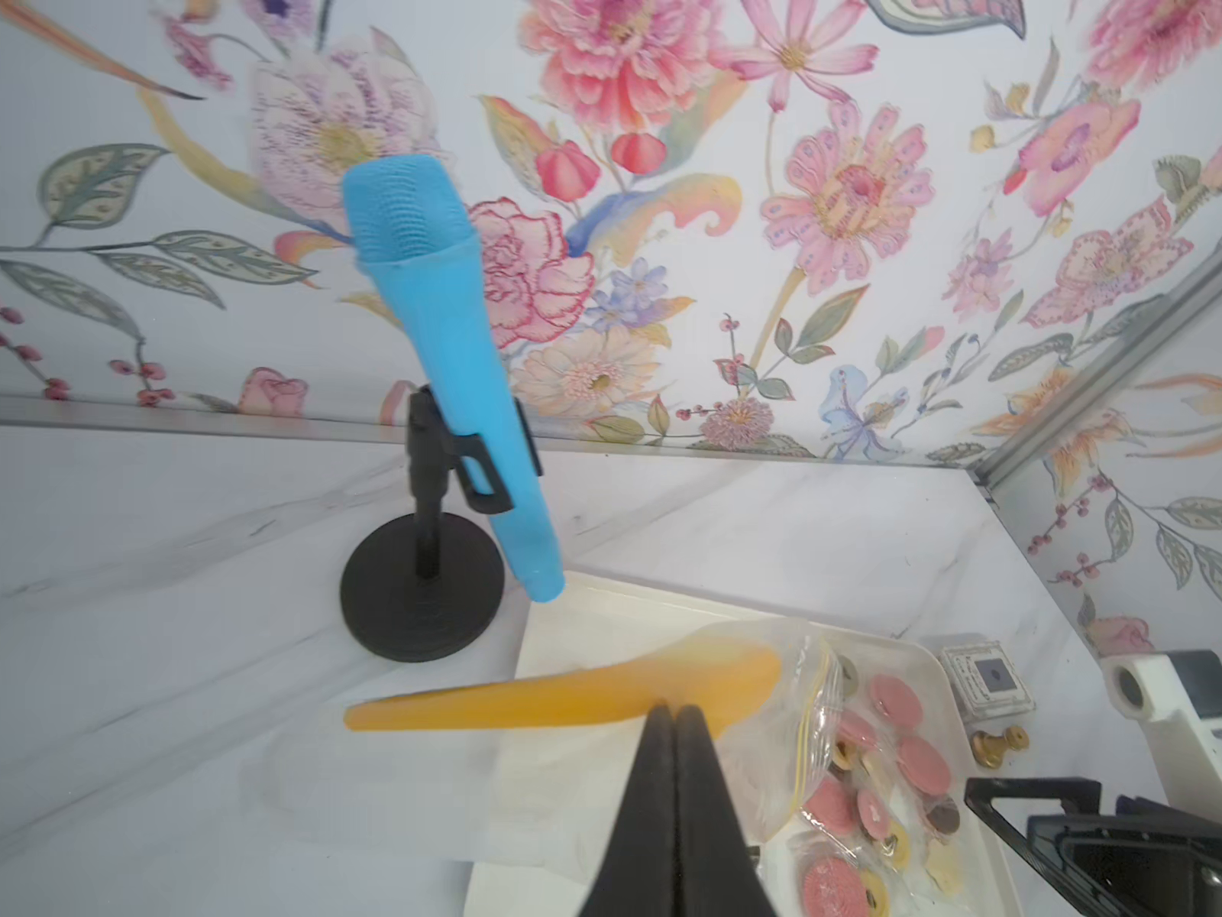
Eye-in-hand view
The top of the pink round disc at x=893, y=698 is 1.6 centimeters above the table.
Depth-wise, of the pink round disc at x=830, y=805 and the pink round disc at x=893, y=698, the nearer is the pink round disc at x=830, y=805.
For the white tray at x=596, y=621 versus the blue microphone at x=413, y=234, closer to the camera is the blue microphone.
